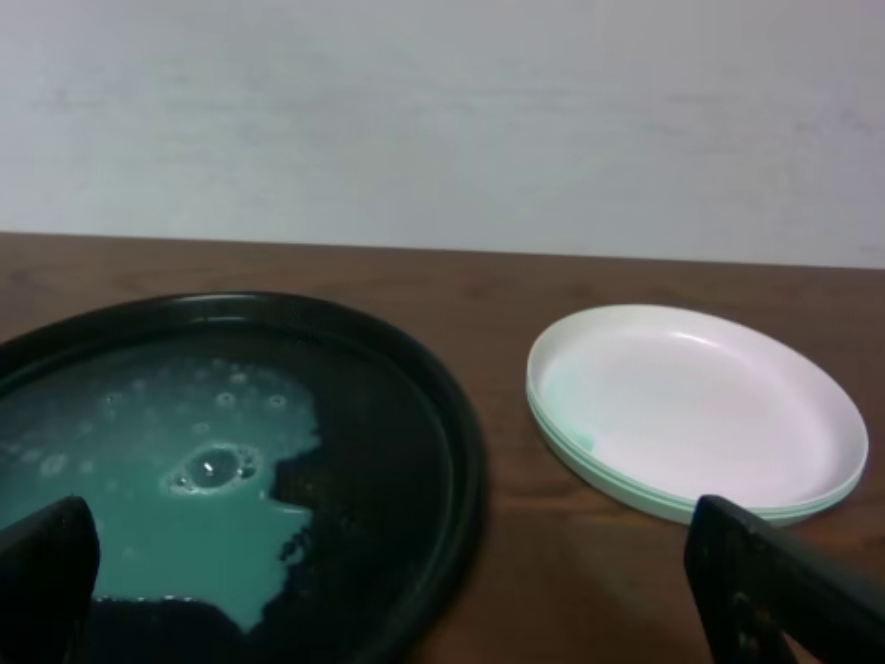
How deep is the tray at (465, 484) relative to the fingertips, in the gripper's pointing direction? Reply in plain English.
18.7 cm.

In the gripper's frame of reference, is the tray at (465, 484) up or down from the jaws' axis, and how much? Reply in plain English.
It's 13.8 cm down in the gripper's frame.

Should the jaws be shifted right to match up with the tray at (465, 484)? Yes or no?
Yes

